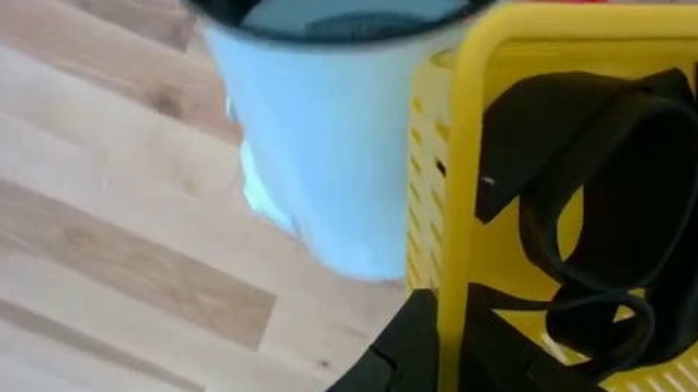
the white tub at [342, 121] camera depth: 14 cm
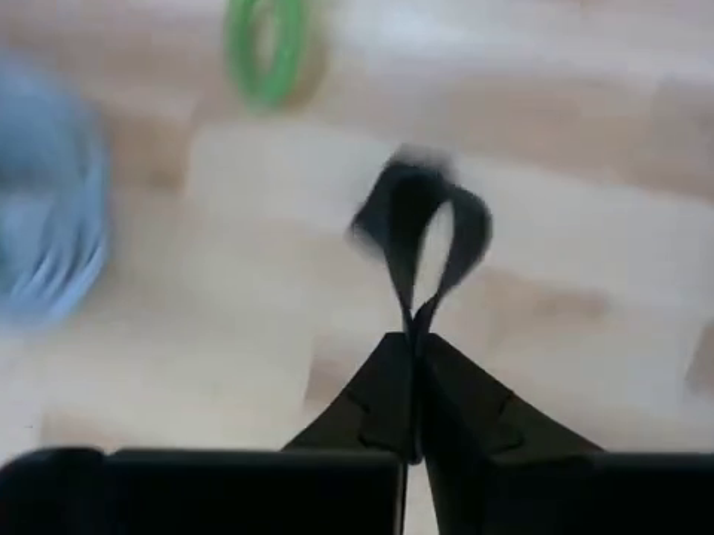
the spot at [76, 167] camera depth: 24 cm
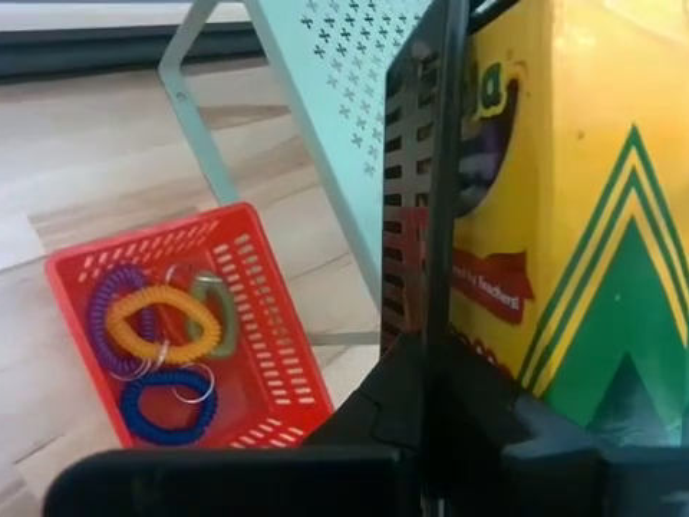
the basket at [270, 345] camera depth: 32 cm
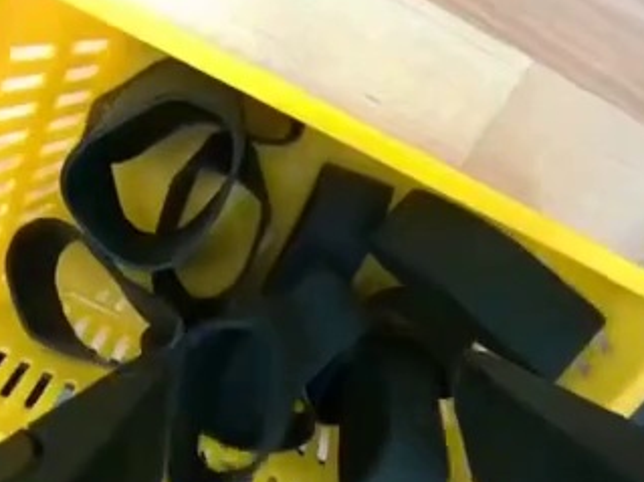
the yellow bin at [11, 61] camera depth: 13 cm
